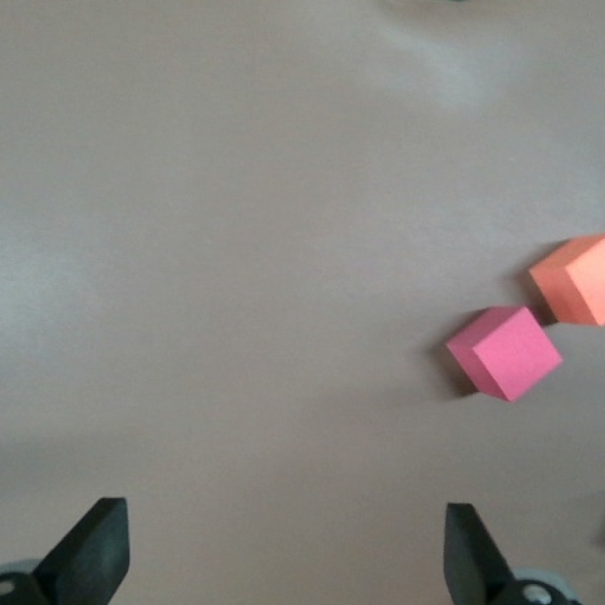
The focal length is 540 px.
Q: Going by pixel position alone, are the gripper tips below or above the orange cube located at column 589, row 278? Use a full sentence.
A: The gripper tips appear below the orange cube located at column 589, row 278 in the picture.
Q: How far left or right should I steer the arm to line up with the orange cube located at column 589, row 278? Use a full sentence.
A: To line the gripper up with the orange cube located at column 589, row 278, it needs to move 243 millimeters right.
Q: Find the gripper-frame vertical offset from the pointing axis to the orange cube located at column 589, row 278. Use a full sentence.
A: To bring the jaws onto the orange cube located at column 589, row 278 vertically in the wrist view, the gripper should travel 76 millimeters up.
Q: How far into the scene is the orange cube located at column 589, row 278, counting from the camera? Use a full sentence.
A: The orange cube located at column 589, row 278 sits 467 millimeters from the camera.
